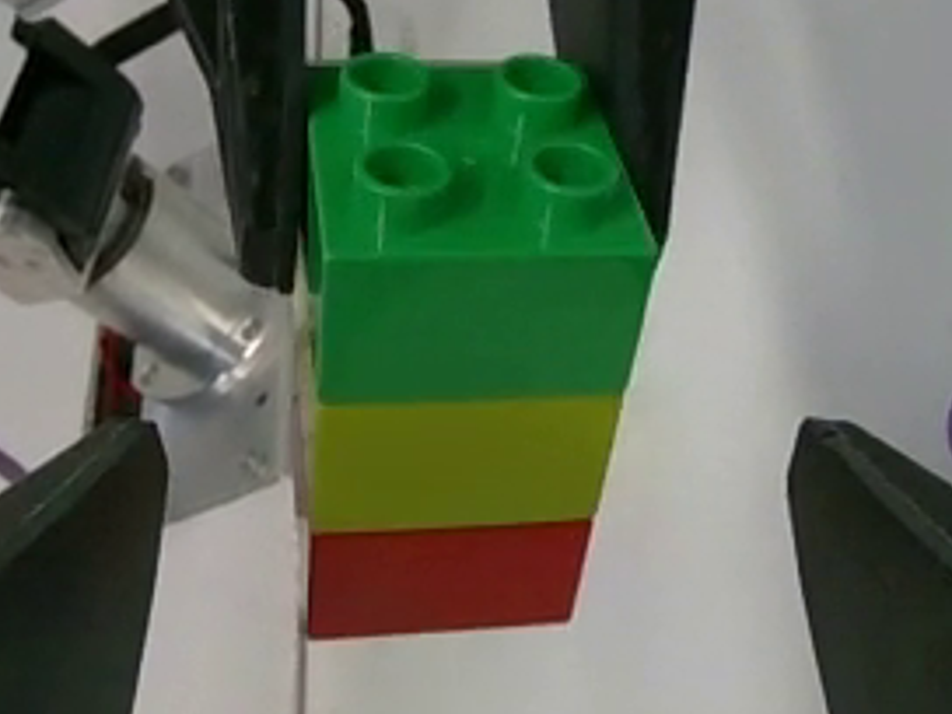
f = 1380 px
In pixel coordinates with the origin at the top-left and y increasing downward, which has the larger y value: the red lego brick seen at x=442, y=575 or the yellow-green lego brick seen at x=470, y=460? the red lego brick
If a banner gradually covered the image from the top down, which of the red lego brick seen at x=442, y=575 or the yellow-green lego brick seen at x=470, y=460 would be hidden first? the yellow-green lego brick
